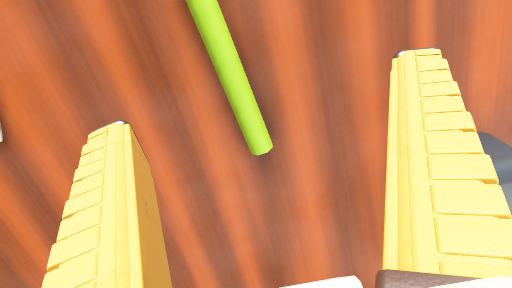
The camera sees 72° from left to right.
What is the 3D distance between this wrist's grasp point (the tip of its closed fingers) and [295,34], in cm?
6.8

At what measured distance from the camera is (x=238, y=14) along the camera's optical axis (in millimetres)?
198

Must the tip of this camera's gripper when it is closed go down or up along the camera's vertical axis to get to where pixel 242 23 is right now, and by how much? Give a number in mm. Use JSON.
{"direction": "up", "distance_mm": 54}

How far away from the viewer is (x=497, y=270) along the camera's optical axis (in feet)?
0.18

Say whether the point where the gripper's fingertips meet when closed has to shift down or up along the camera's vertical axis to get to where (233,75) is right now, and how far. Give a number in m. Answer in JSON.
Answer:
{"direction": "up", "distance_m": 0.024}

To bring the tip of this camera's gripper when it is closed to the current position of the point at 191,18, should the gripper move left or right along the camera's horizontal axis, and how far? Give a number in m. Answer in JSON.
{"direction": "left", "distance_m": 0.039}

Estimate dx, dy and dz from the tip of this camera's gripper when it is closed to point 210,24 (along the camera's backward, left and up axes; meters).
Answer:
(-0.016, 0.026, 0.048)

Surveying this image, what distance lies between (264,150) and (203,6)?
92 millimetres

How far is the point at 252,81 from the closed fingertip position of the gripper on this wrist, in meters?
0.06

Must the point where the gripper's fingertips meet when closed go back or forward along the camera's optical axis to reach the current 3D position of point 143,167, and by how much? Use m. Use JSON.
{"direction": "back", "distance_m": 0.019}

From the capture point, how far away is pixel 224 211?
26.0 cm

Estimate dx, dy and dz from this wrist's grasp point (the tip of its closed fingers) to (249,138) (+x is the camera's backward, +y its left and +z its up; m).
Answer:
(-0.052, 0.007, -0.011)

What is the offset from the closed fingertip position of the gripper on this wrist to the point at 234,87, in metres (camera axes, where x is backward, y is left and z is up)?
(-0.034, 0.015, 0.018)

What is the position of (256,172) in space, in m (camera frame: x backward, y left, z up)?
(-0.248, 0.000, -0.020)

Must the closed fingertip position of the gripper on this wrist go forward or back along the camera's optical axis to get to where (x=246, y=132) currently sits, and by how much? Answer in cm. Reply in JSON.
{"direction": "forward", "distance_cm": 5.0}

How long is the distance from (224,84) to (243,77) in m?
0.01

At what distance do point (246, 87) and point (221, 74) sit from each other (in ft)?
0.05

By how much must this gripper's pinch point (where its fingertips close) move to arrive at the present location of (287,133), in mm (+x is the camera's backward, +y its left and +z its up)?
(-70, -19, -8)

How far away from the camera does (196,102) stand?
218 millimetres

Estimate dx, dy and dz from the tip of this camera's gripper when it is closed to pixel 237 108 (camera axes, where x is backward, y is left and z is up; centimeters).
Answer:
(-4.1, 1.4, 0.6)
